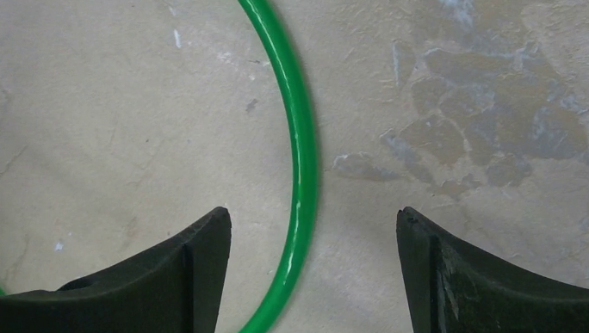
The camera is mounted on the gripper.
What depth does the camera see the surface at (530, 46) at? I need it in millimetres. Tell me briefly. The z-distance from the camera to the surface at (530, 46) is 160mm.
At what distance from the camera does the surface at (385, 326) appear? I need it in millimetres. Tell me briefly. The surface at (385, 326) is at a depth of 194mm.
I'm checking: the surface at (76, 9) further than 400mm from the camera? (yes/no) No.
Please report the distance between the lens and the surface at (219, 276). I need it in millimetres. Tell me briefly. The surface at (219, 276) appears at a camera distance of 130mm.
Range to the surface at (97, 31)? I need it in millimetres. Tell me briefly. Along the camera's viewing axis, the surface at (97, 31) is 212mm out.
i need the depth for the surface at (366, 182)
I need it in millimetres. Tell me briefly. From the viewpoint of this photo, the surface at (366, 182) is 186mm away.
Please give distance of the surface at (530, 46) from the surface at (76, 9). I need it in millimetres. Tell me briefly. As the crow flies, the surface at (530, 46) to the surface at (76, 9) is 234mm.
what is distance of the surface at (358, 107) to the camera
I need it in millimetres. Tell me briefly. From where the picture was taken, the surface at (358, 107) is about 182mm away.
